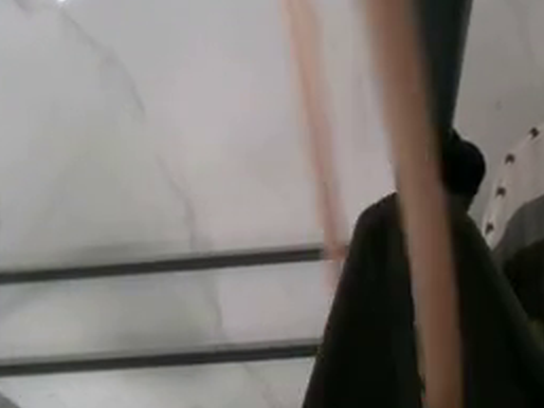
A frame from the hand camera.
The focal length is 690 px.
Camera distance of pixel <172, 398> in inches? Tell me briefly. 41.9 inches or so.
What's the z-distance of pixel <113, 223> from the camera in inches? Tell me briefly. It's about 44.7 inches away.
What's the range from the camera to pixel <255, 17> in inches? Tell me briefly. Roughly 45.4 inches.
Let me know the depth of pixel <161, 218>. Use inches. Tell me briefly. Maybe 44.1 inches.
